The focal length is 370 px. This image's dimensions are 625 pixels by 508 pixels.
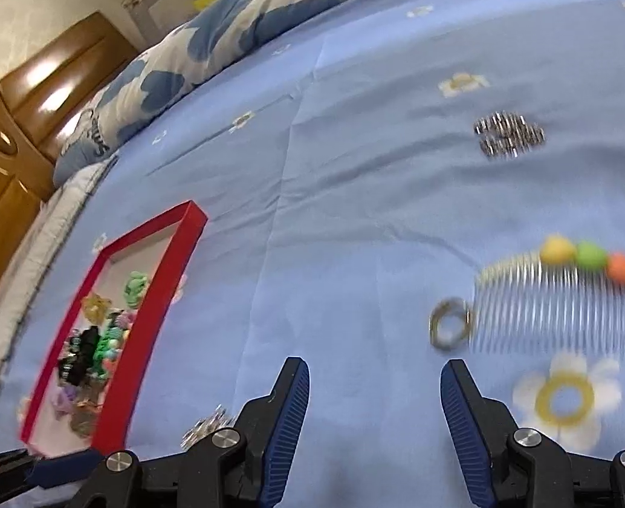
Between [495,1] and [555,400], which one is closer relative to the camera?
[555,400]

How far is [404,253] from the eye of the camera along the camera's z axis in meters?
0.21

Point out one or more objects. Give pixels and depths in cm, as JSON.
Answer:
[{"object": "hair comb", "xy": [555, 303], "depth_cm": 13.6}]

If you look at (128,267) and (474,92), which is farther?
(128,267)

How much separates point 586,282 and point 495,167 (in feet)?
0.37

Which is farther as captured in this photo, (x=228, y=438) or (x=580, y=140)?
(x=580, y=140)

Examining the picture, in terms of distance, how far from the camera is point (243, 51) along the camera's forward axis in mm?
834

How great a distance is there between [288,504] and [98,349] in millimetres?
267

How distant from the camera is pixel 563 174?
18.4 centimetres

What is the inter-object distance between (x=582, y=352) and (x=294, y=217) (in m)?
0.23

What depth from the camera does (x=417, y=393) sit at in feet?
0.51

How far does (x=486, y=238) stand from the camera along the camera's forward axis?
0.620 feet

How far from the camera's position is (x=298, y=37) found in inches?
28.48

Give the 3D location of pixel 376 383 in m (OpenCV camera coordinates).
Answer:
(0.030, 0.062, 0.169)

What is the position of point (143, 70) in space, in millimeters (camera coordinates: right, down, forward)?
(-520, -540, 932)

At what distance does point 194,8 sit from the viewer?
1435mm

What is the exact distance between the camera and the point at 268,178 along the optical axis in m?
0.36

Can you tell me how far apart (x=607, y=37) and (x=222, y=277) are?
17.68 inches
